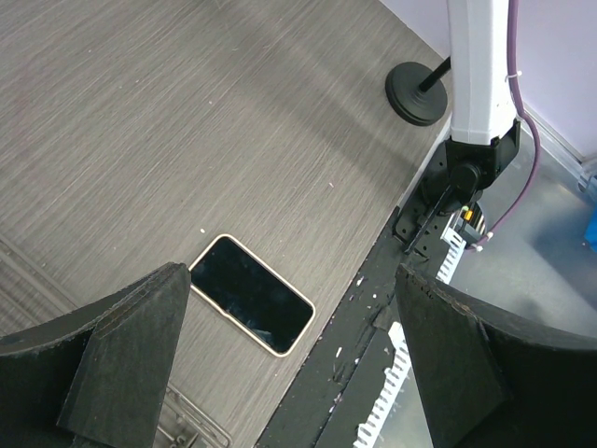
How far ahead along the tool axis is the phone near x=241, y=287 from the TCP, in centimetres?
approximately 13.5 centimetres
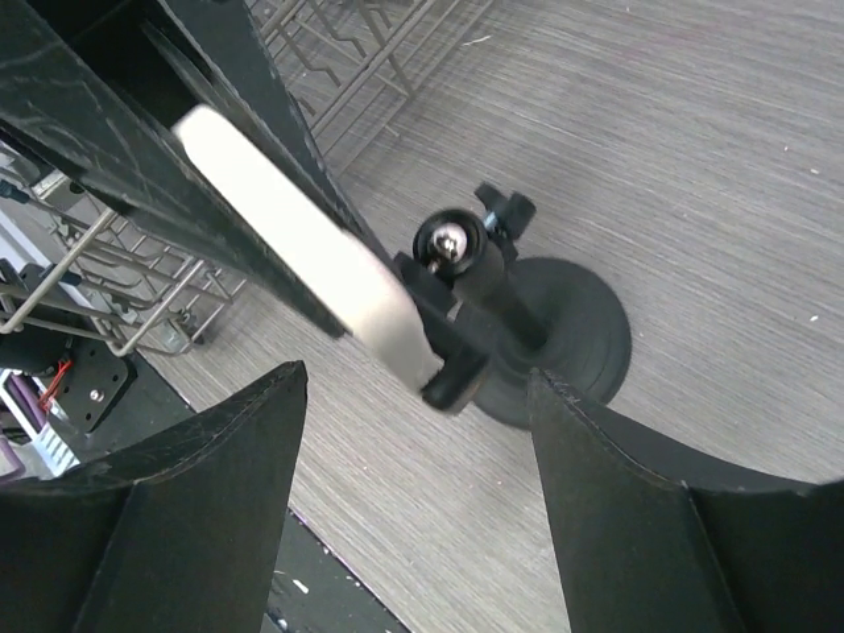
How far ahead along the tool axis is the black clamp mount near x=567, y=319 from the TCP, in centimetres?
approximately 12.2 centimetres
